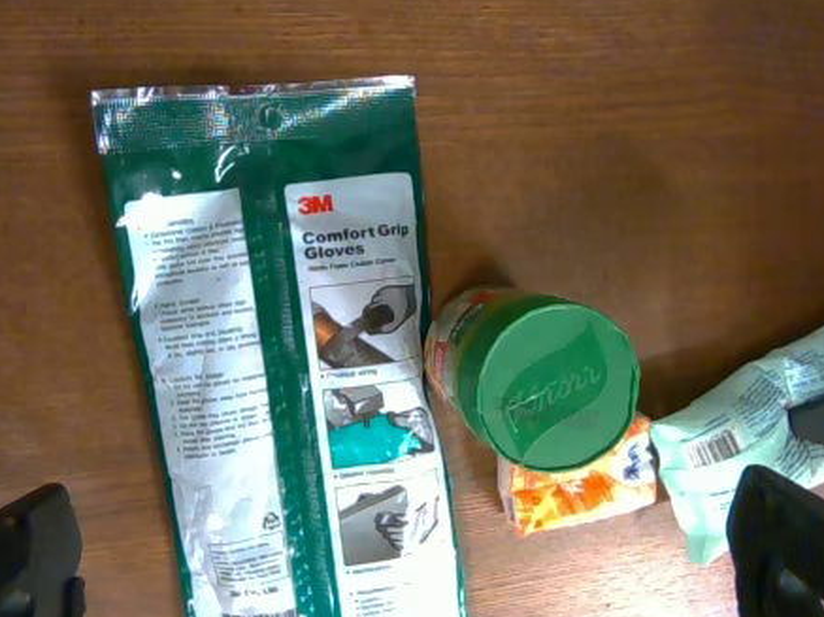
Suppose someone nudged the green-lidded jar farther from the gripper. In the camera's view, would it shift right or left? right
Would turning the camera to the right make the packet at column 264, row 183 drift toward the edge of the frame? yes
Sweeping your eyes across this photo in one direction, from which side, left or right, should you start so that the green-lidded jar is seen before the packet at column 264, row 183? right
